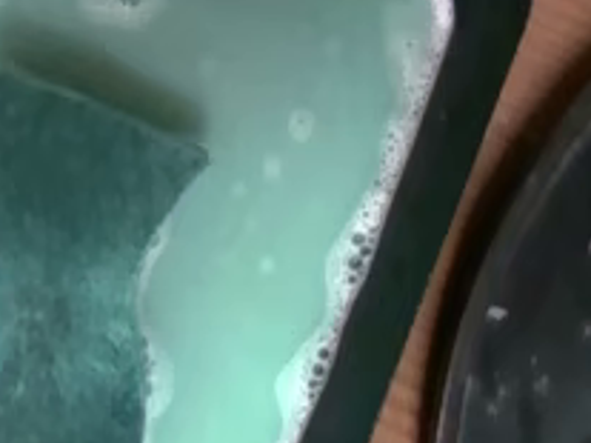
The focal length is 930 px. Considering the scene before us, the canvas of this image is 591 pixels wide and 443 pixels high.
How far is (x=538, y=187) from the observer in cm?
30.9

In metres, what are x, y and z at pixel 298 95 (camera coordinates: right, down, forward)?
(0.000, -0.037, 0.286)

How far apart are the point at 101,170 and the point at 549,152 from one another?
5.78 inches

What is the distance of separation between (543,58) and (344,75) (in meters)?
0.073

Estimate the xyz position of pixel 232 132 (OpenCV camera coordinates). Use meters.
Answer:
(-0.019, -0.026, 0.280)

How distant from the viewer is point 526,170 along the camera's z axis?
0.317 m

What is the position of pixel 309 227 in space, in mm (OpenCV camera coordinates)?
(4, 2, 287)

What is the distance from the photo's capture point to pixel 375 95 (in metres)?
0.294

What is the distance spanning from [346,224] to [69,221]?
3.48 inches

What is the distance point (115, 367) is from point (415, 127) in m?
0.120

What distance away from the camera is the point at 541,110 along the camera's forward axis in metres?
0.320

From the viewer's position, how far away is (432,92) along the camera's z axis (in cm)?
29.9

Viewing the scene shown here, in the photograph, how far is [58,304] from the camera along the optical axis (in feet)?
0.807

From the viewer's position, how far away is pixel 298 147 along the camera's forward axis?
0.286 m

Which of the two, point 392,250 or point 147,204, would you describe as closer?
point 147,204

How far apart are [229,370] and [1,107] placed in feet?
0.331

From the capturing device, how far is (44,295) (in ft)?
0.803

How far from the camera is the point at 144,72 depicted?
10.69 inches

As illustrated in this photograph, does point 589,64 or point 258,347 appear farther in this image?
point 589,64

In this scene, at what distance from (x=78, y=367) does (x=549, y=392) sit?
15.9cm
